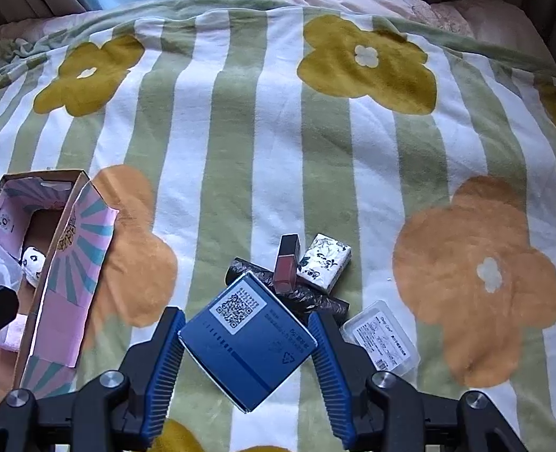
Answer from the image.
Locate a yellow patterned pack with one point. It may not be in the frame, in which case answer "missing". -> missing
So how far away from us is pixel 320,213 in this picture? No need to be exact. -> approx. 423 millimetres
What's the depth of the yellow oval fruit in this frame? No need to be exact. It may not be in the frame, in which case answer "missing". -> missing
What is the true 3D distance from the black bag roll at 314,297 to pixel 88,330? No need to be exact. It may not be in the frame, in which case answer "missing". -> approx. 287 millimetres
